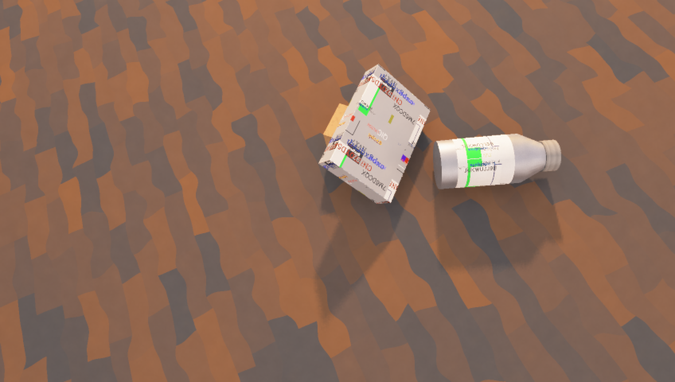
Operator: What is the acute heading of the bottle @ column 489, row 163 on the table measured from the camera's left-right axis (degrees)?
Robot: 2 deg
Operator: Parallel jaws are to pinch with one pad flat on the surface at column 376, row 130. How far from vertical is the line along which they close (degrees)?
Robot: 40 deg
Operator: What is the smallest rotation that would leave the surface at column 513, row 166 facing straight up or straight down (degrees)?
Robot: 44 deg
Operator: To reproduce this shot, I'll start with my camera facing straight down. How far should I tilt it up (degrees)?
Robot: 24 deg
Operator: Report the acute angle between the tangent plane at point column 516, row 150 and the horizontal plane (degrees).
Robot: 9 deg
